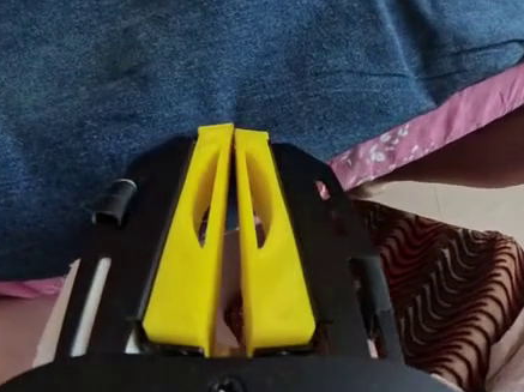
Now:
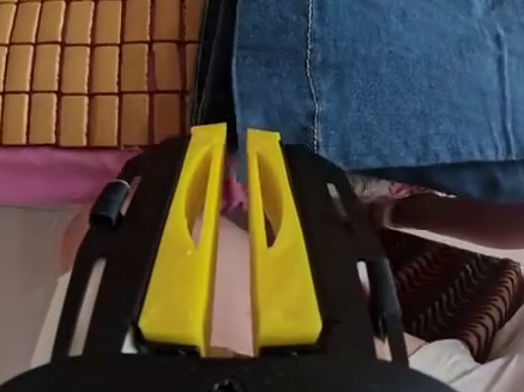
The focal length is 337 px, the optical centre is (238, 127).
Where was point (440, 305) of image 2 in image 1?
[415, 313]
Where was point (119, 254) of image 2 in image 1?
on the gripper
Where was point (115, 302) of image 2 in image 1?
on the gripper
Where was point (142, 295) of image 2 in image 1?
on the gripper
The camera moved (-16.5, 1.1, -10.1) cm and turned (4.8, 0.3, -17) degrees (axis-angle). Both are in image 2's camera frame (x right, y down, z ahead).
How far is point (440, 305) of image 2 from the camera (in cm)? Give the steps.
In image 1: (415, 313)
Lens distortion: too large to triangulate
Estimated depth ≈ 37.5 cm
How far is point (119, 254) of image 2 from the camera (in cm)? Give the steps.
In image 1: it moves with the camera, so can't triangulate
Estimated depth ≈ 7.4 cm
